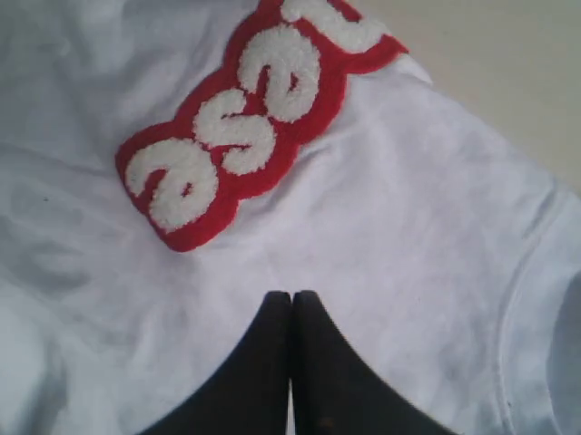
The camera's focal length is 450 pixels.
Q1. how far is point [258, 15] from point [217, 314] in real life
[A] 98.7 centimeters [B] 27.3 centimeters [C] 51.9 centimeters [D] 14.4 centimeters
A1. [D] 14.4 centimeters

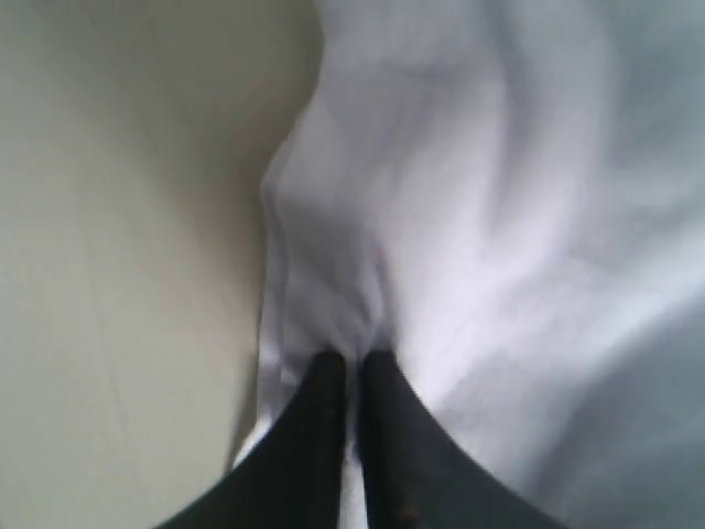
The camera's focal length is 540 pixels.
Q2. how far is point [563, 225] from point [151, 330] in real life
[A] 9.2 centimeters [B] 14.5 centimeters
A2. [A] 9.2 centimeters

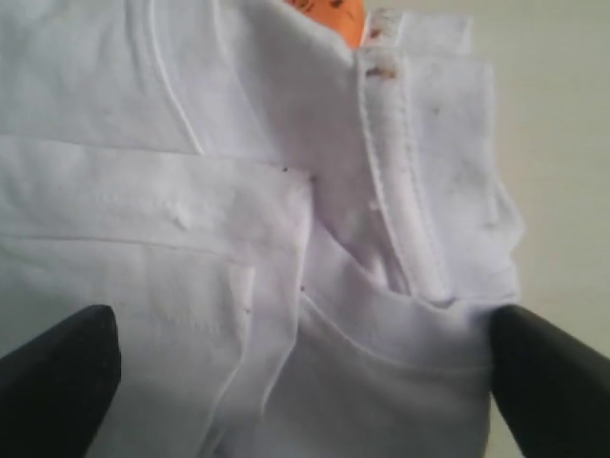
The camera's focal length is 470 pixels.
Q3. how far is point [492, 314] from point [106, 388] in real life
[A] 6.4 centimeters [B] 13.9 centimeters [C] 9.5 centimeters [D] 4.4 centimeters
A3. [C] 9.5 centimeters

